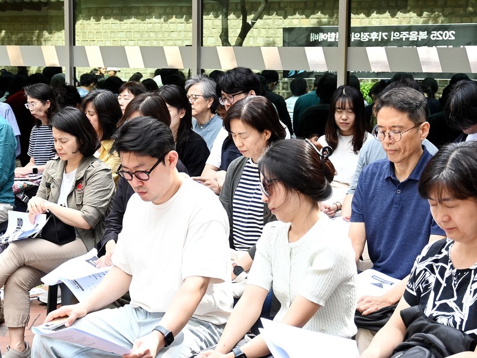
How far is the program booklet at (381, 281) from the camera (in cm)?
352.0
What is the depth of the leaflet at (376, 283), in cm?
352.0
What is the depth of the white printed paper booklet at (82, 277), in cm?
444.6
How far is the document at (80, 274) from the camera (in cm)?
444.6
